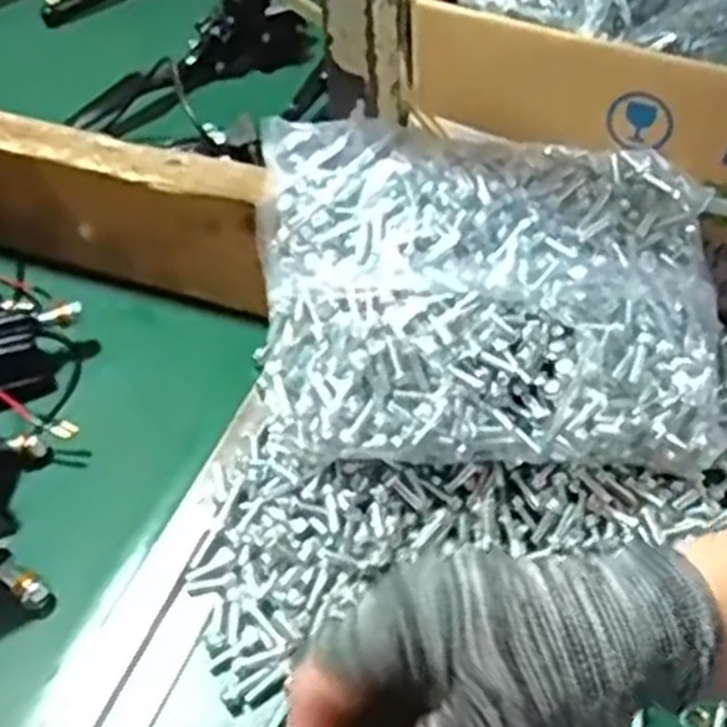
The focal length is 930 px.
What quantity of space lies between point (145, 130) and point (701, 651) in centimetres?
52.3

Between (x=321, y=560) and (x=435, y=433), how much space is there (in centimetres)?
8.1

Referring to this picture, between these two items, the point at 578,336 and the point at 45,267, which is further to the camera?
the point at 45,267

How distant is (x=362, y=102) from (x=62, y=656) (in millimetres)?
300

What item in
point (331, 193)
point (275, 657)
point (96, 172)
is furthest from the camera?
point (96, 172)

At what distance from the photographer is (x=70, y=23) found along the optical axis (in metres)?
0.78

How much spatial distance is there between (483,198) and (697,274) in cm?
11.8

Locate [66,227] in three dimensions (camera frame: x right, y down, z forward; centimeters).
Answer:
(-17.7, -8.2, 57.3)

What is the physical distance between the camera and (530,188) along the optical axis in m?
0.47

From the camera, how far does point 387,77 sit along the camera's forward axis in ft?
1.54

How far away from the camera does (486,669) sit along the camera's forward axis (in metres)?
0.26

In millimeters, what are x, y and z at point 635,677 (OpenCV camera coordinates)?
(79, 91, 264)

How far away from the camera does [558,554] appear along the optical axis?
0.45 meters

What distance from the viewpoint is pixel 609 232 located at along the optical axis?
1.493 feet

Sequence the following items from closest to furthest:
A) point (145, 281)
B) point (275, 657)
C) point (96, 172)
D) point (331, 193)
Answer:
1. point (275, 657)
2. point (331, 193)
3. point (96, 172)
4. point (145, 281)

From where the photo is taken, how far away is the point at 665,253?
46.6 cm

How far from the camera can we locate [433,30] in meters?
0.51

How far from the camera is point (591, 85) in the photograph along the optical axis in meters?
0.49

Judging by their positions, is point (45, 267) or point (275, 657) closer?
point (275, 657)

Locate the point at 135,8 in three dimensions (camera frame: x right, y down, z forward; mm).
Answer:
(-182, -285, 763)

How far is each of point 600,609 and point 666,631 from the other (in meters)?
0.02

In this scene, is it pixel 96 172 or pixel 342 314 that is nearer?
pixel 342 314
